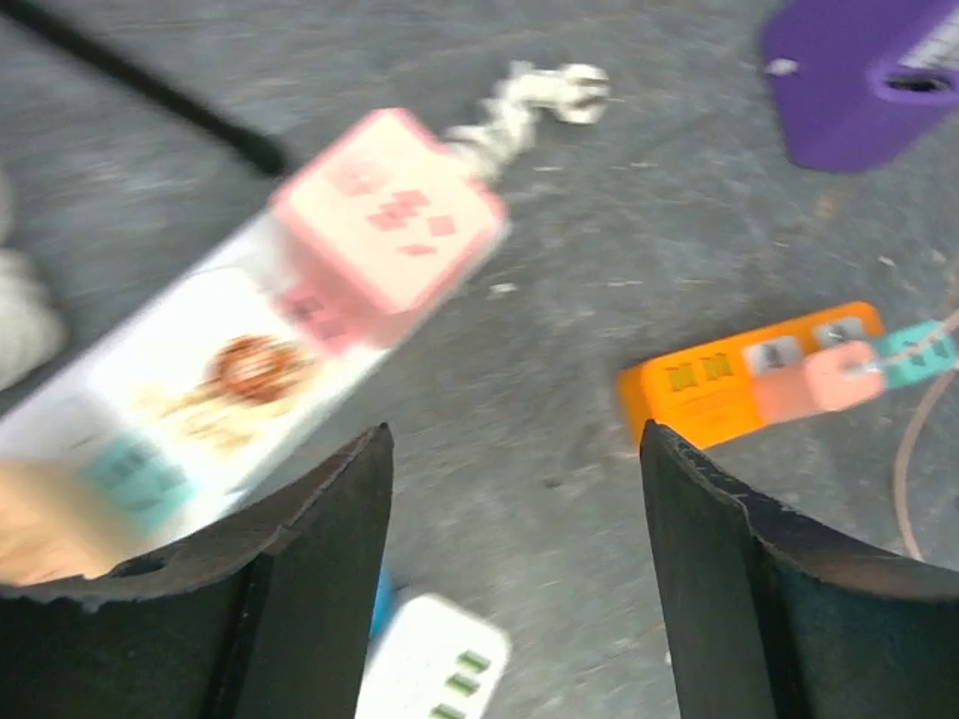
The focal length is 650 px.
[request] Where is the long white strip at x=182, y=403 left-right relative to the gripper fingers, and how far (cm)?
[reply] left 10.2
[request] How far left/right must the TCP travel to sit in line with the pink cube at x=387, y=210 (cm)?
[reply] left 4.7
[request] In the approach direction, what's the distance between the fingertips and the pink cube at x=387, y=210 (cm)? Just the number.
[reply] 10.6
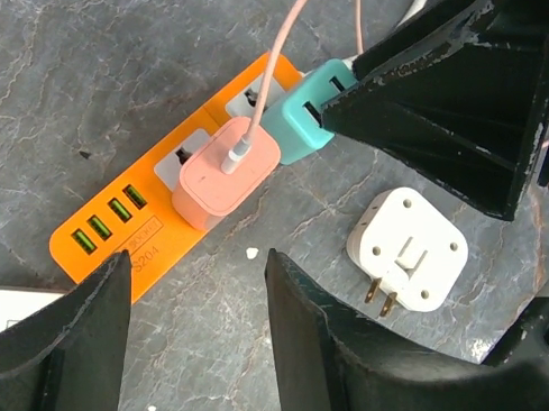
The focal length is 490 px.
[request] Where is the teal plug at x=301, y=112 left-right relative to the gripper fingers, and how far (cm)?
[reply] right 4.2
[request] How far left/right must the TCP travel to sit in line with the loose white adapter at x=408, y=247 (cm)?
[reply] right 12.0
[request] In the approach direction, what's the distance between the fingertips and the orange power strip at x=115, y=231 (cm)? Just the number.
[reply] 5.3
